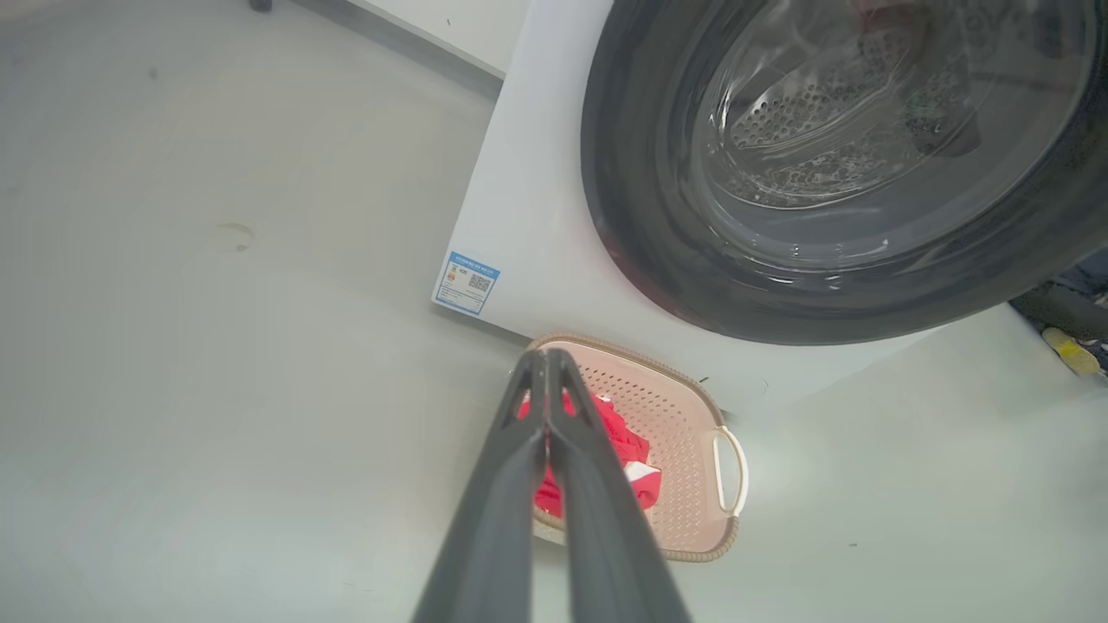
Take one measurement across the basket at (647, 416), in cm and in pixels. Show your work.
Real size ≈ 27.8 cm
Endpoints: (598, 340), (731, 544)
Apparent size = √((731 - 598)² + (544 - 340)²) = 244 px
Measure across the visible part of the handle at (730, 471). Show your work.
Real size ≈ 10.8 cm
Endpoints: (726, 429), (736, 515)
Apparent size = √((736 - 726)² + (515 - 429)²) = 87 px
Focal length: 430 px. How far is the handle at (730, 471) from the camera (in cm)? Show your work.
Distance = focal length × real size / apparent size = 430 × 10.8 / 87 = 53.4 cm
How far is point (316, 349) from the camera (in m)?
0.554
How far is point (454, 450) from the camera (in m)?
0.556
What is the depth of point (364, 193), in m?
0.737
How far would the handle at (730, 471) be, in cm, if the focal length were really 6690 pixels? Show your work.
Distance = focal length × real size / apparent size = 6690 × 10.8 / 87 = 830.5 cm
